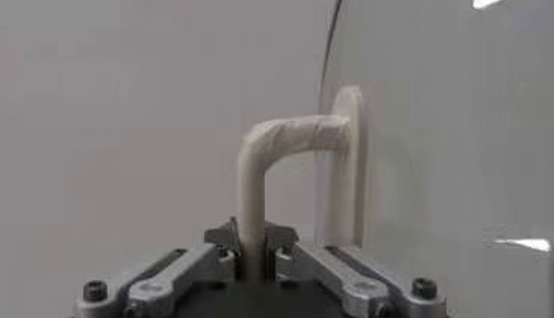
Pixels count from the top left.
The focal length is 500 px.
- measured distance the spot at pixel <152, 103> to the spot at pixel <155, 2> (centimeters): 12
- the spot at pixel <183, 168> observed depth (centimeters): 54
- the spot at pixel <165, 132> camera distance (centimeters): 55
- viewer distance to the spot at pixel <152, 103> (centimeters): 55
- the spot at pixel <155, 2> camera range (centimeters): 56
